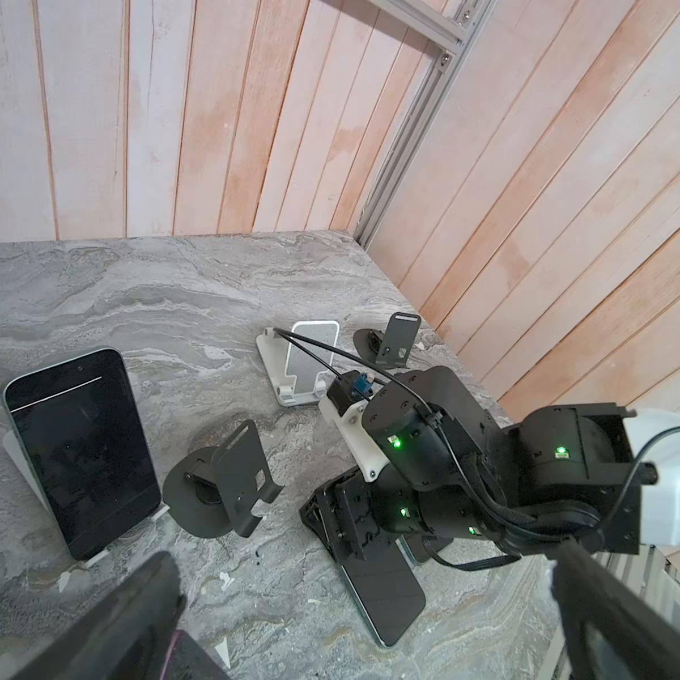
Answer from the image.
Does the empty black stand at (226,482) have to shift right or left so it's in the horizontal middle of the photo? Right.
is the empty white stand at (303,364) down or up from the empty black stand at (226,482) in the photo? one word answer Up.
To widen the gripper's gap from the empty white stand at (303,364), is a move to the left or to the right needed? Right.
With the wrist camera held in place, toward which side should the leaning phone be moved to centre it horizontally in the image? Right.
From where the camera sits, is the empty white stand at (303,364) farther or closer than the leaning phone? Farther.
